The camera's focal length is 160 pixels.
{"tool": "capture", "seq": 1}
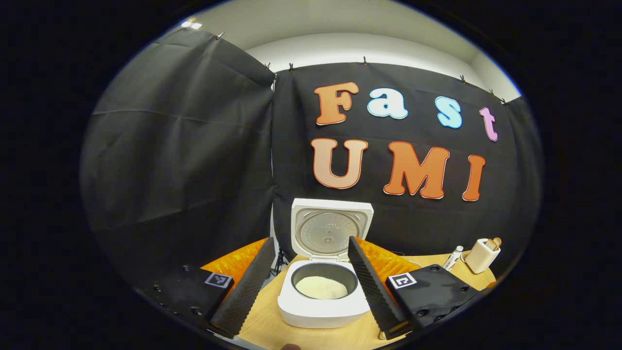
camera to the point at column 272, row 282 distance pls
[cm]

The estimated depth of the point at column 272, row 282 from the camera is 48.8 centimetres.

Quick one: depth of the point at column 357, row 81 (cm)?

The camera depth at the point at column 357, row 81 is 80.6 centimetres.

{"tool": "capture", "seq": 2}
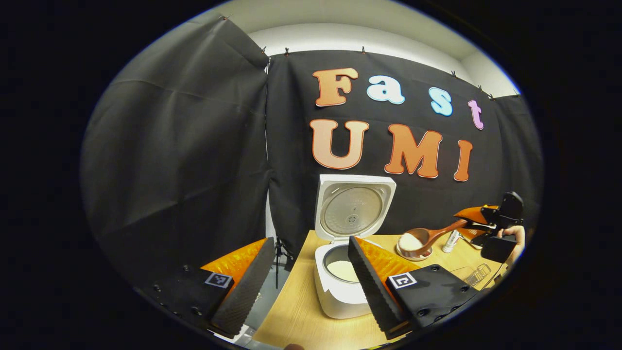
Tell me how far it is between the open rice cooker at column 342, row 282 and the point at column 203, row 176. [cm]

The point at column 203, row 176 lies at a distance from the open rice cooker at column 342, row 282 of about 59.0 centimetres.

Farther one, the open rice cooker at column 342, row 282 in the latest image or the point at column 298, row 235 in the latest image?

Comparing how far the open rice cooker at column 342, row 282 in the latest image and the point at column 298, row 235 in the latest image are from the camera, the farther is the point at column 298, row 235 in the latest image.

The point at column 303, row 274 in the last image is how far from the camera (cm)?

Along the camera's viewing axis, the point at column 303, row 274 in the last image is 48.6 centimetres out.

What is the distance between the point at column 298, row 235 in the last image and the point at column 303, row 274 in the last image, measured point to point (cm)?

The point at column 298, row 235 in the last image and the point at column 303, row 274 in the last image sit about 60.9 centimetres from each other.

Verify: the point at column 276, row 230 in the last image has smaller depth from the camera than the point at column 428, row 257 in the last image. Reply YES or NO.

NO

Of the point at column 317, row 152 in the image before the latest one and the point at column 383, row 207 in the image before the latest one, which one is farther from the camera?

Between the point at column 383, row 207 in the image before the latest one and the point at column 317, row 152 in the image before the latest one, the one lying at greater depth is the point at column 317, row 152 in the image before the latest one.

